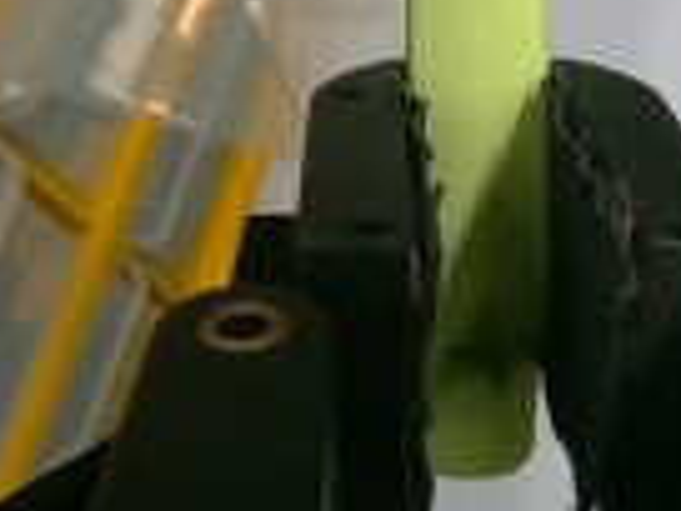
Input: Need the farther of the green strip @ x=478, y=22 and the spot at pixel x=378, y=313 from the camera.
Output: green strip @ x=478, y=22
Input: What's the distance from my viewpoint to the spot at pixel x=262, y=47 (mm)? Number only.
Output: 149
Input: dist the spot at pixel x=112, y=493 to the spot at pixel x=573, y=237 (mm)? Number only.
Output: 47
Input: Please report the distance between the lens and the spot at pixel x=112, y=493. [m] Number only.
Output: 0.061
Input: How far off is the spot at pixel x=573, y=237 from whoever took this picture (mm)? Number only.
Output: 93
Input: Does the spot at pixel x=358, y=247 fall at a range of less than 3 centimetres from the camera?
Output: nope
